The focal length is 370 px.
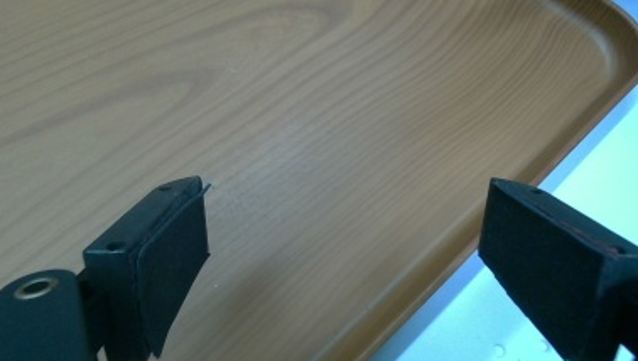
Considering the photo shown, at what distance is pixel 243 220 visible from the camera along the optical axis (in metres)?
0.128

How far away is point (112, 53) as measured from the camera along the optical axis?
15.5 centimetres

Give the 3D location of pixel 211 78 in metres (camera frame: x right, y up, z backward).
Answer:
(-0.045, 0.043, -0.153)

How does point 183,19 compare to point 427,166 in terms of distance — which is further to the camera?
point 183,19

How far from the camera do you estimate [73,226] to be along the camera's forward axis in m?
0.122

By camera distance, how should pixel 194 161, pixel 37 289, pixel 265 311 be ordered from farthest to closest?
pixel 194 161 > pixel 265 311 > pixel 37 289

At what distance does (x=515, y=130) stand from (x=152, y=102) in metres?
0.150

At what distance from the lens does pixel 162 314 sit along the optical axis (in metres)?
0.072

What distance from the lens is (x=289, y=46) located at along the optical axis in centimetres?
16.4

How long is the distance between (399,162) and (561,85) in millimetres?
89

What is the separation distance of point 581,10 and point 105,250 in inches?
8.74

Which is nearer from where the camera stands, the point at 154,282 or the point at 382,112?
the point at 154,282

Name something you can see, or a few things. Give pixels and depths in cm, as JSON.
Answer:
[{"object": "white tabletop", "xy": [618, 139], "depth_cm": 16.0}]

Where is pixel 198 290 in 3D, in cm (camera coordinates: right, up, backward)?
(-3.9, -3.6, -11.7)

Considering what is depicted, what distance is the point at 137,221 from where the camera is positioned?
0.071 m

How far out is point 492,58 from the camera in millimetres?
170

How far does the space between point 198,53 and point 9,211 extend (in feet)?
0.307

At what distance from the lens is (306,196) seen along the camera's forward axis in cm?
13.4
